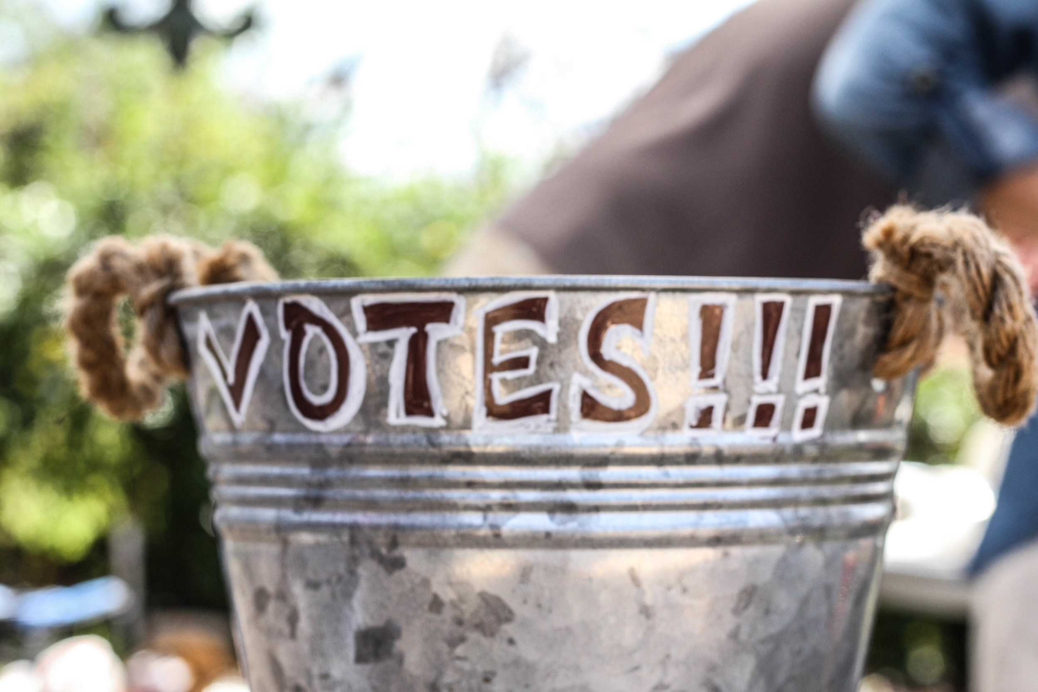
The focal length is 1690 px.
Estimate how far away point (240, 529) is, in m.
0.556
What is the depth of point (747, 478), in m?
0.519
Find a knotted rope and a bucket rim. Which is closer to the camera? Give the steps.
Knotted rope: at (150, 308), depth: about 57.6 cm
Bucket rim: at (521, 285), depth: about 49.4 cm
Depths: 49.4 < 57.6
Closer to the camera: bucket rim
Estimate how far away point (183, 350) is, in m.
0.581
